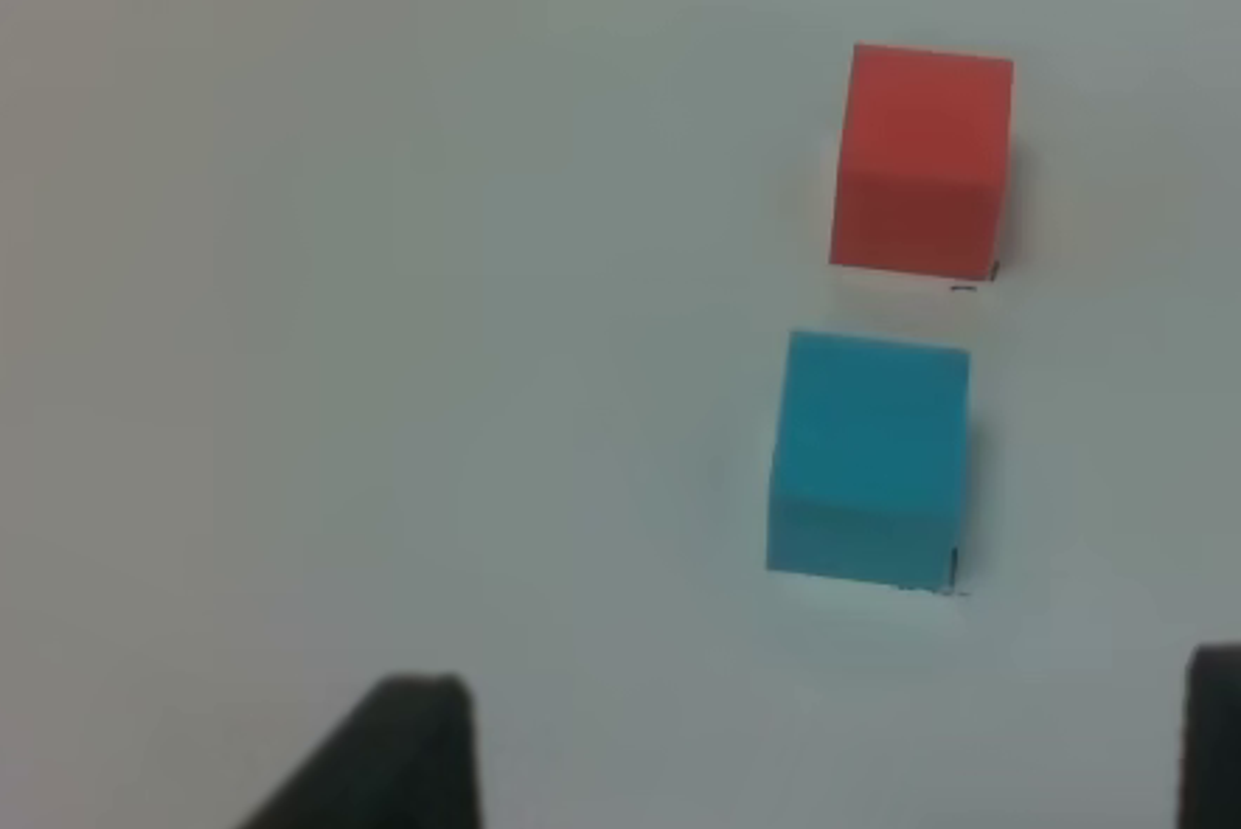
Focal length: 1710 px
Cropping slivers off the image's upper edge, which object is lost sooner, the red cube at pixel (925, 161) or the blue cube at pixel (868, 456)? -> the red cube
To remove the blue cube at pixel (868, 456) from the shot by discarding one half, right or left, which half goes? -> right
With y pointing up, when moving the mouse from the blue cube at pixel (868, 456) to the red cube at pixel (925, 161), is the vertical offset negative or positive? -> positive
